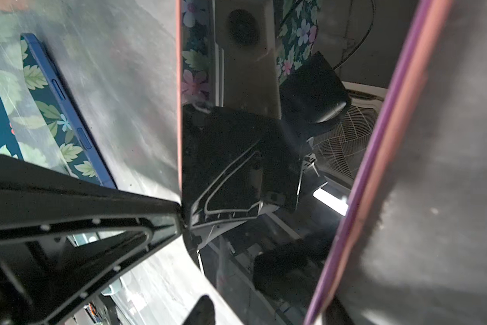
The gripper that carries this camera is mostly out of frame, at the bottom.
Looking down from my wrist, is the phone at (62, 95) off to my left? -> yes
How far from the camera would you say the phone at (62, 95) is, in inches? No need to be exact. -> 8
